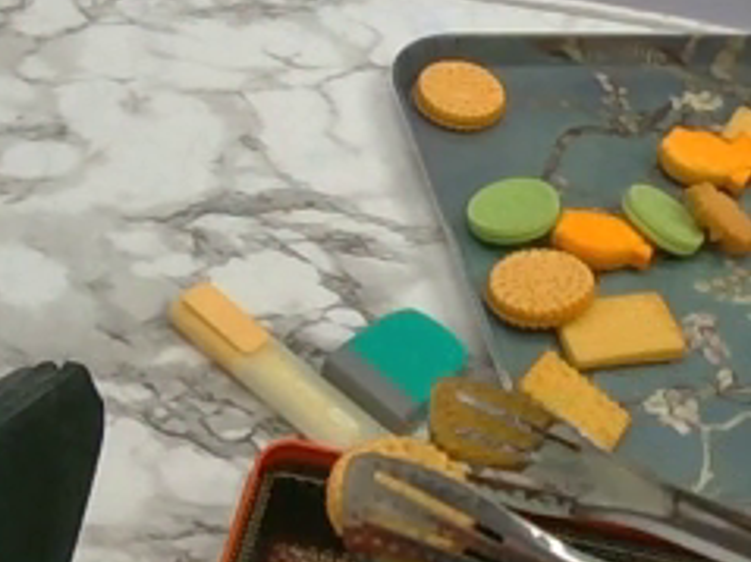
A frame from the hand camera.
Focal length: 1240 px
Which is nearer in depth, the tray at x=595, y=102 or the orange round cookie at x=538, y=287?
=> The orange round cookie is closer.
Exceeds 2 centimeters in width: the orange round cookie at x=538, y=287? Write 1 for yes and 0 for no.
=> 1
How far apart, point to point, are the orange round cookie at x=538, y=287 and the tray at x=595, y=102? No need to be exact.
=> Around 17 centimeters, point to point.
